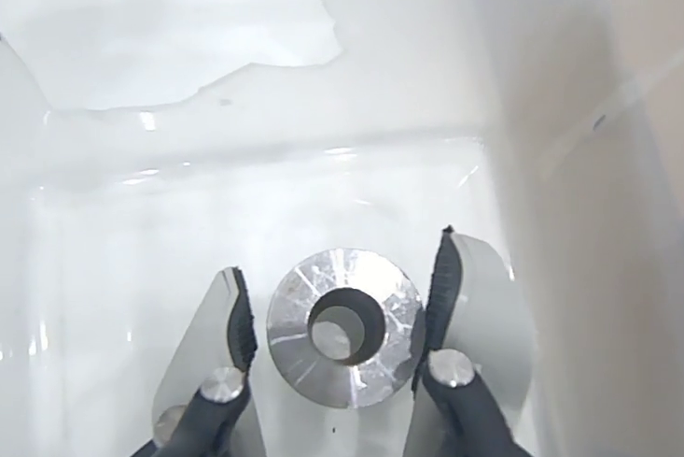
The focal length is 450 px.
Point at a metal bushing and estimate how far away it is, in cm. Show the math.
Location: (346, 314)
Edge pixels: (345, 249), (345, 407)
Size in pixels = 407 − 249 = 158 px
Real size ≈ 3.6 cm
Depth = focal length × real size / size in pixels = 450 × 3.6 / 158 = 10.3 cm
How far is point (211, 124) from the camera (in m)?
0.14
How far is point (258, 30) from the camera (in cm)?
10.5
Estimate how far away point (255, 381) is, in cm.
14.9
